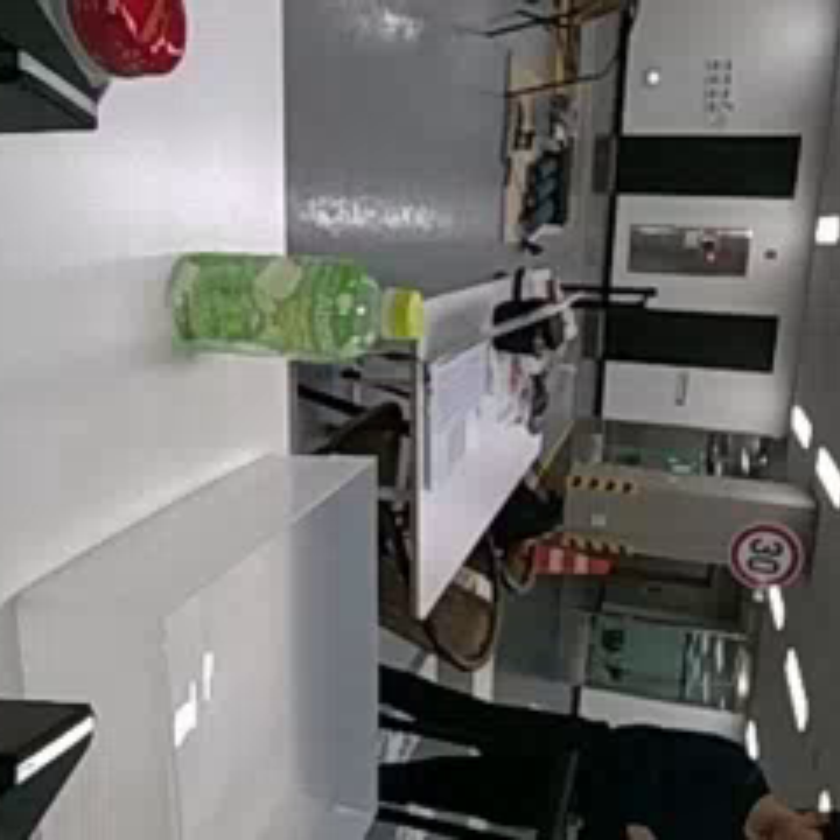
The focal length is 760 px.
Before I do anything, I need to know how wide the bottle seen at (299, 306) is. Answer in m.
0.06m

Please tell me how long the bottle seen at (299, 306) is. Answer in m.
0.15m

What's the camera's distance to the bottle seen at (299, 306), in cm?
44cm

